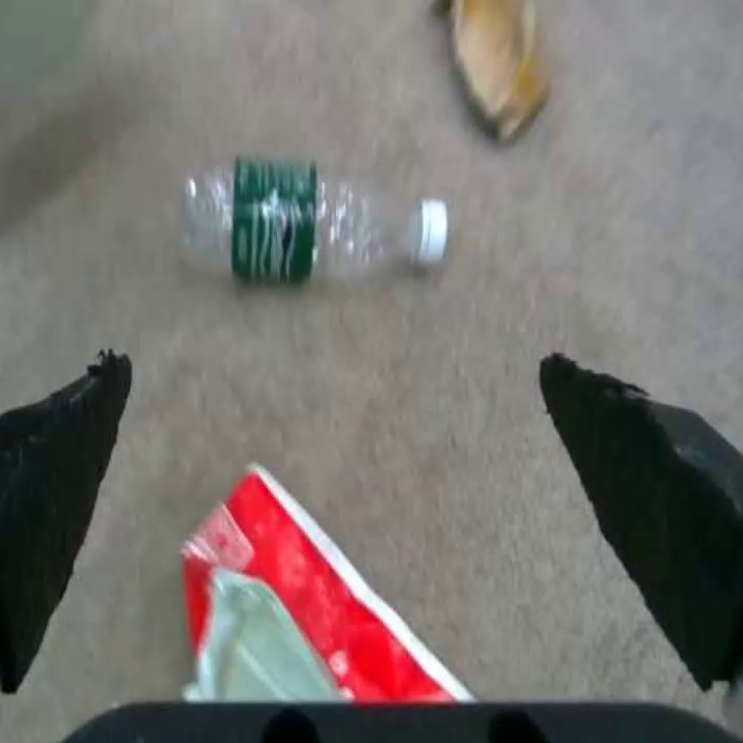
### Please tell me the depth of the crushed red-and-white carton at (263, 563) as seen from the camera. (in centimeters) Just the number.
24.9

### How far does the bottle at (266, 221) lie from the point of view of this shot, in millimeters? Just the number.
325

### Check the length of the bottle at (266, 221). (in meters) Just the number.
0.181

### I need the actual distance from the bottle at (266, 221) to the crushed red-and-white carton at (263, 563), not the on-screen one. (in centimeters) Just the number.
16.3

